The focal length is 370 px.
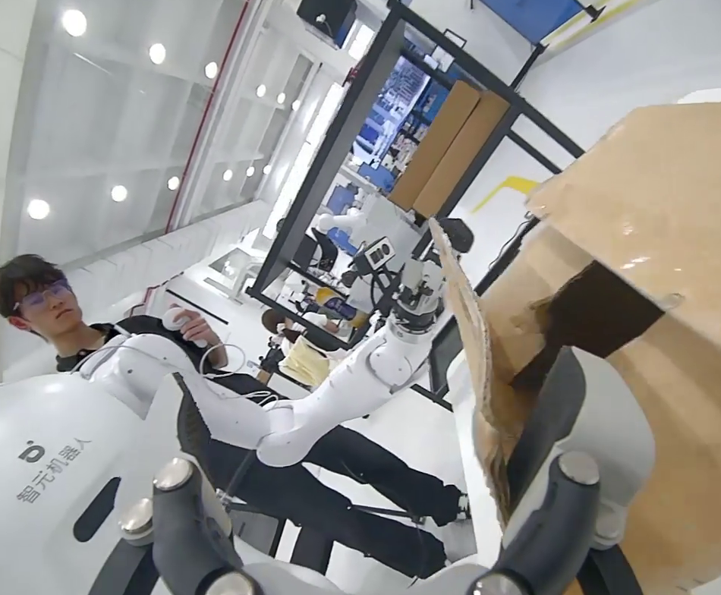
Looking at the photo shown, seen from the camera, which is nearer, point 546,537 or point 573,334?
point 546,537

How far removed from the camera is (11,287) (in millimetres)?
891

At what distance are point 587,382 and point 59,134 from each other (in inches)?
185.29

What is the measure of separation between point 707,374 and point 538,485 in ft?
0.427

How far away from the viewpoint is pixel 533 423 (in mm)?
92

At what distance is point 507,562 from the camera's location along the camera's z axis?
60 mm

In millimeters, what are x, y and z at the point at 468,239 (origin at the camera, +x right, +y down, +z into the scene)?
(154, -77, 527)

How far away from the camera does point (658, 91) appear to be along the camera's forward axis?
1.678m

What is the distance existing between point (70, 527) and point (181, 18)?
519.1 centimetres

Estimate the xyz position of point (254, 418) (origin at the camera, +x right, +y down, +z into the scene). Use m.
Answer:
(-0.188, 0.220, 0.643)

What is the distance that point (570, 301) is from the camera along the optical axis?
0.262 meters

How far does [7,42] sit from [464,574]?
14.442 feet

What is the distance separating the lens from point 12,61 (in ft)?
9.571

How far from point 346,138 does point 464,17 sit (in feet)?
11.679

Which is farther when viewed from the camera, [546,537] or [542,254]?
[542,254]

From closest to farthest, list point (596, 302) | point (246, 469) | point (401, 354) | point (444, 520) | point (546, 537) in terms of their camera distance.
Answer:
point (546, 537) → point (596, 302) → point (401, 354) → point (246, 469) → point (444, 520)

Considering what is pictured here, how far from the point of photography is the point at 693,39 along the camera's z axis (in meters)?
1.649

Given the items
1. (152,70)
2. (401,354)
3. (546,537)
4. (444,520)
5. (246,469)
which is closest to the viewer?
(546,537)

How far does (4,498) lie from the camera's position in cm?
28.7

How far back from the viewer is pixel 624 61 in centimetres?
216.1

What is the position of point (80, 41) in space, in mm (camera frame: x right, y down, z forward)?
(-2391, -2182, 3269)

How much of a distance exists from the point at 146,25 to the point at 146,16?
0.284 ft

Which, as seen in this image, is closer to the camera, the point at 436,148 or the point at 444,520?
the point at 436,148
